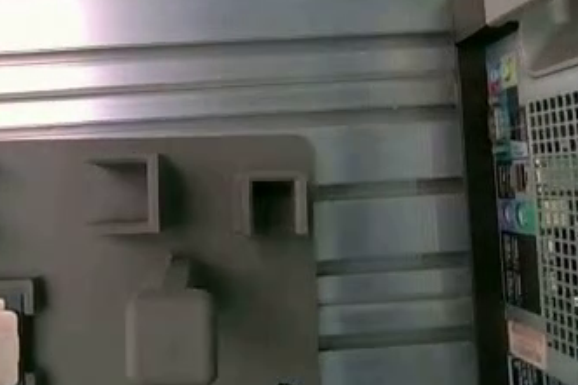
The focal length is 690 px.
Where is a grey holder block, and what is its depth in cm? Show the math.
Pixel: (274, 197)
Endpoints: (235, 203), (309, 203)
Size in the image = 309 - 235 = 74 px
Actual size ≈ 3.4 cm
Depth = focal length × actual size / size in the image = 690 × 3.4 / 74 = 31.7 cm
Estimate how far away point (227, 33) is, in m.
0.368
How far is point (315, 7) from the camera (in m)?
0.370
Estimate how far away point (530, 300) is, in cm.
32.4
